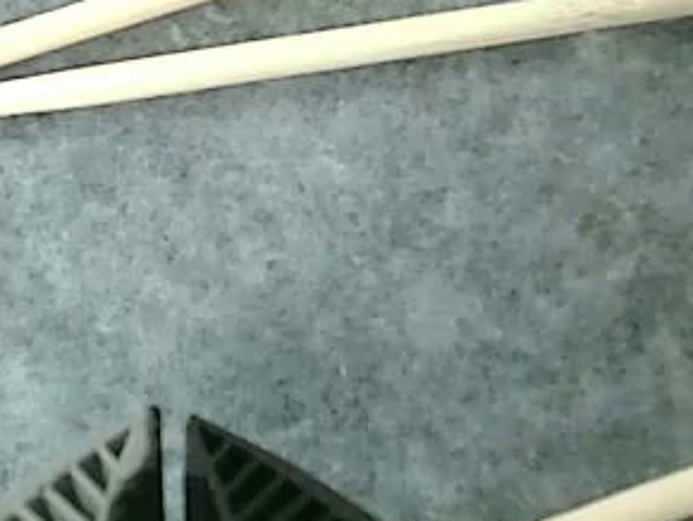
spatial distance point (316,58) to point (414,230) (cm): 3.0
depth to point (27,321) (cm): 15.7
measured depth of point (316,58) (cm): 16.0
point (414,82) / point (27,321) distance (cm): 6.8
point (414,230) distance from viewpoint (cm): 15.8
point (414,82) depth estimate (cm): 16.2
